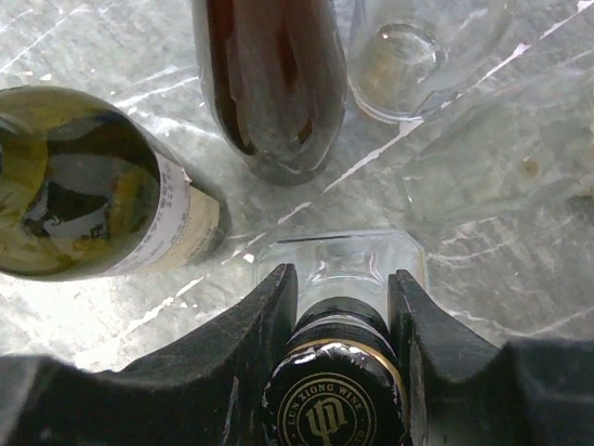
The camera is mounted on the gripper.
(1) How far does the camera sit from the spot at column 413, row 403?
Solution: 81 millimetres.
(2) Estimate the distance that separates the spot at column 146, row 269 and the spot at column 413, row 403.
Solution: 192 millimetres.
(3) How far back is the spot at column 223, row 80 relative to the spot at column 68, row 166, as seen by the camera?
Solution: 25 millimetres.
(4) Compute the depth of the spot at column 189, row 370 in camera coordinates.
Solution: 74 millimetres.
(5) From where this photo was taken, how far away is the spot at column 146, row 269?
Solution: 247 millimetres.
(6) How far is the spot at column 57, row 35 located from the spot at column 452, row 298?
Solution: 369 millimetres.
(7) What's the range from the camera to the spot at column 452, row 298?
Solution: 364 millimetres.
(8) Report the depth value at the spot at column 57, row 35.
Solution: 386 millimetres.
